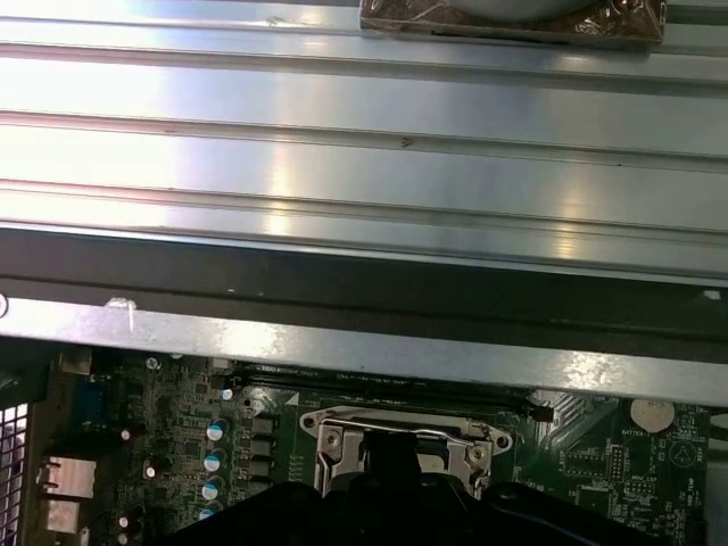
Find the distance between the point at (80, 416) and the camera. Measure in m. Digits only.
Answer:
0.219
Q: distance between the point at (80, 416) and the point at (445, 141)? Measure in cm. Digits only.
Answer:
23.7
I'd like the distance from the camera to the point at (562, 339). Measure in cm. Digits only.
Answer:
7.1
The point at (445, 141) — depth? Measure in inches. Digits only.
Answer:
9.9
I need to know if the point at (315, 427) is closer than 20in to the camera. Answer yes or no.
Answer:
Yes
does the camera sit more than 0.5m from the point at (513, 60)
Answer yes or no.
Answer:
No
